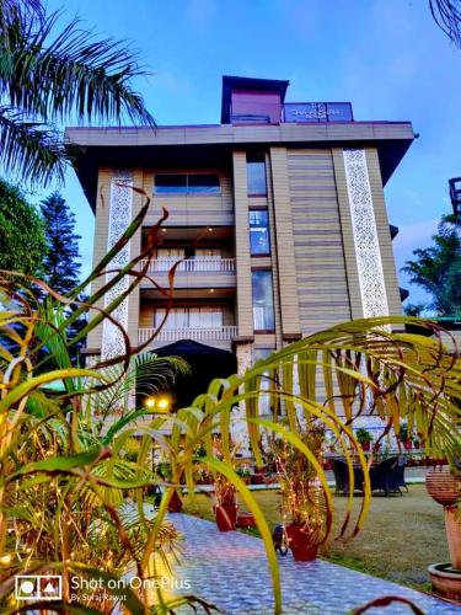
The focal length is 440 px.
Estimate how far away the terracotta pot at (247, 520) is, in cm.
585.2
